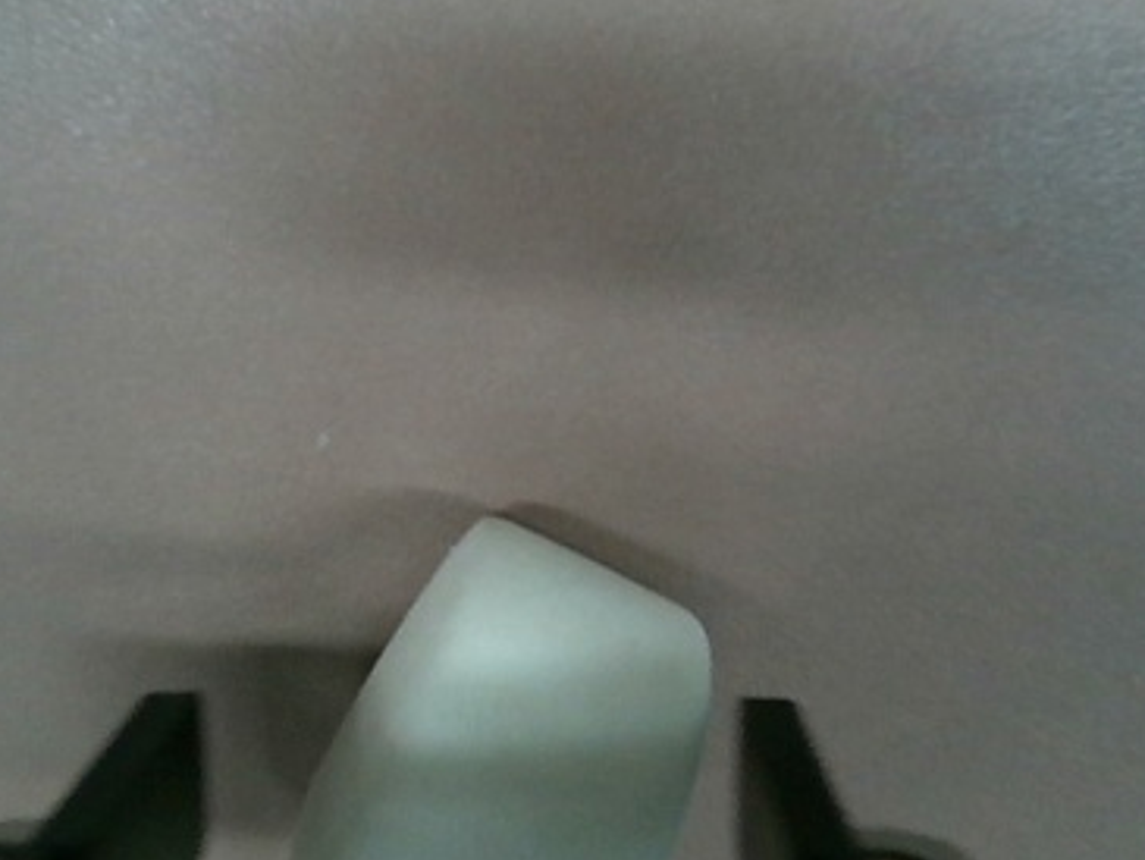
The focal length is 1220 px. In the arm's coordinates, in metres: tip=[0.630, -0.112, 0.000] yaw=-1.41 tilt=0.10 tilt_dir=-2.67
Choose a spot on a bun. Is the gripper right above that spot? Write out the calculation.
Bun: pixel (497, 827)
Where the gripper would land: (466, 793)
Error right in the image ≈ 0.004 m
Error up in the image ≈ 0.011 m (measured parallel to the ground, though from here the point appears below the landing spot)
Image right, in the arm's axes = (cos(yaw), sin(yaw)) = (cos(-1.41), sin(-1.41)) = (0.160, -0.987)
Image up, in the arm's axes = (-sin(yaw), cos(yaw)) = (0.987, 0.160)
Move = error right × image right + error up × image up = 0.004 × (0.160, -0.987) + 0.011 × (0.987, 0.160) = (0.011, -0.002) m
Target = tip + move = (0.630, -0.112) + (0.011, -0.002) = (0.641, -0.114) m
Length of the move = √(0.011² + (-0.002)²) = 0.011 m
Lined up (within 0.02 m)? 0.011 < 0.02, so yes
